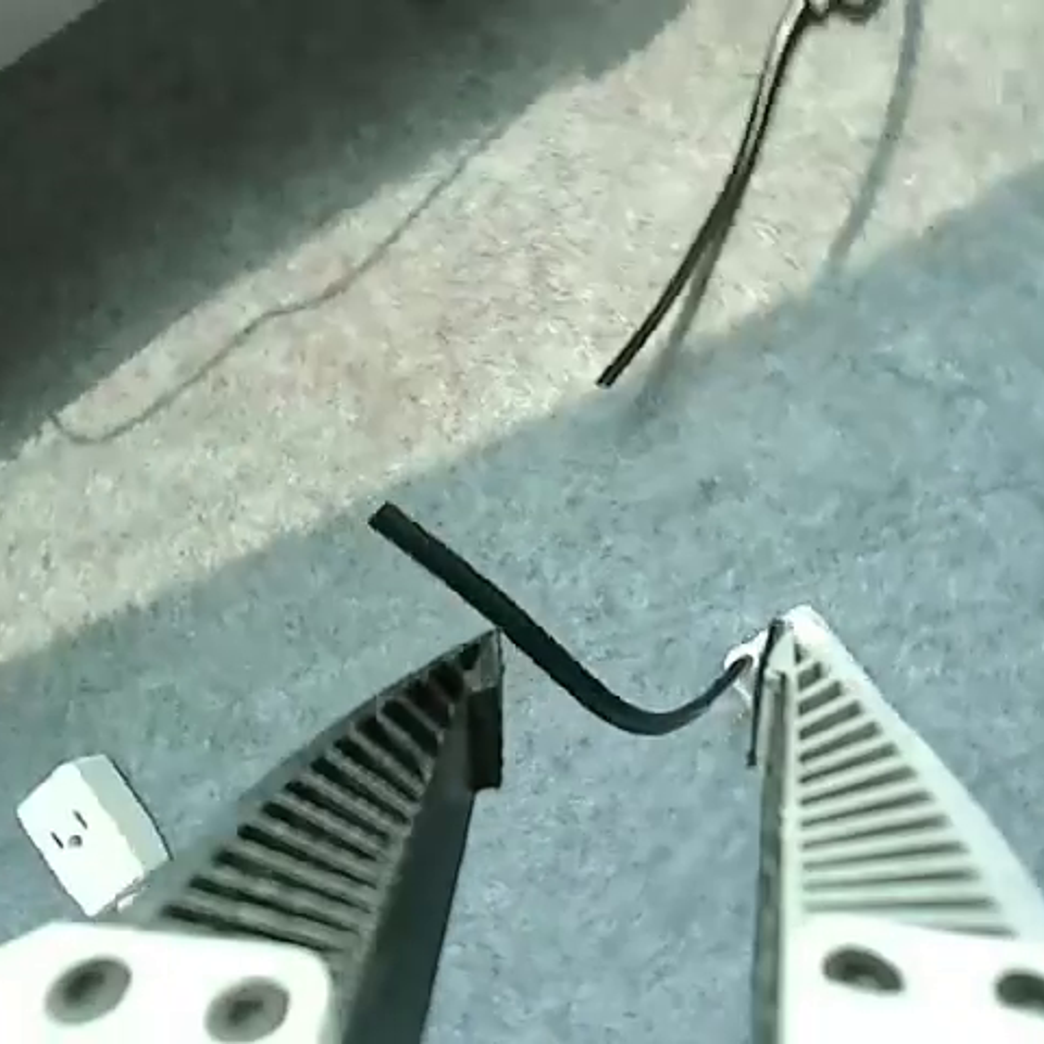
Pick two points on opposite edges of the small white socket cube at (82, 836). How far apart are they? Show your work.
True span ≈ 3.8 cm
Endpoints: (47, 862), (135, 798)
Span in pixels = √((135 - 47)² + (862 - 798)²) = 109 px
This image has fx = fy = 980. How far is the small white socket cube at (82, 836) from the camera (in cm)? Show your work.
Distance = focal length · true span / span in pixels = 980 · 3.8 / 109 = 34.2 cm
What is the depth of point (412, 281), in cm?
32.7
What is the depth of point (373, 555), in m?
0.327
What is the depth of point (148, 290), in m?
0.355
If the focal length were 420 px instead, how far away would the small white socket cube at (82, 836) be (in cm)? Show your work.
Distance = focal length · true span / span in pixels = 420 · 3.8 / 109 = 14.6 cm
